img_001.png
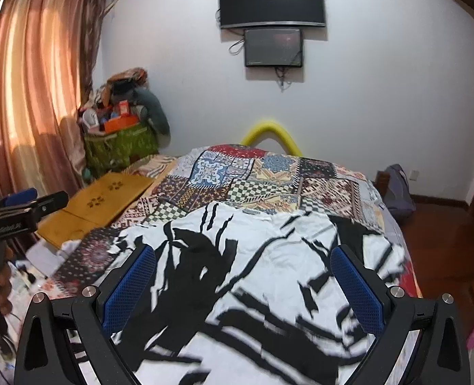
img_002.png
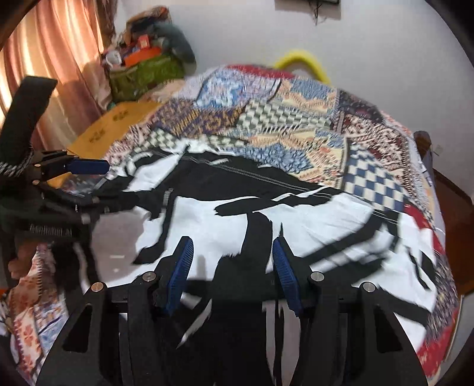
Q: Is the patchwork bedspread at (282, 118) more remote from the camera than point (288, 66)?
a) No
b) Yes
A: a
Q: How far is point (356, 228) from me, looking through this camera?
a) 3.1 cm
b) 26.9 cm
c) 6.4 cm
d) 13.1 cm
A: d
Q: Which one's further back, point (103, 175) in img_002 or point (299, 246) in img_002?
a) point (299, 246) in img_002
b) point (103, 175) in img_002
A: b
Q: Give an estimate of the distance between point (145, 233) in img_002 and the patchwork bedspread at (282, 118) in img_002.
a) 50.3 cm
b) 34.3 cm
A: b
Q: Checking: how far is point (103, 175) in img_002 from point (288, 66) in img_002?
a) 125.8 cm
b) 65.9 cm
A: a
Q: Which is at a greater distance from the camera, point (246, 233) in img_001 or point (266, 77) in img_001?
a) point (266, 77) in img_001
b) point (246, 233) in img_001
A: a
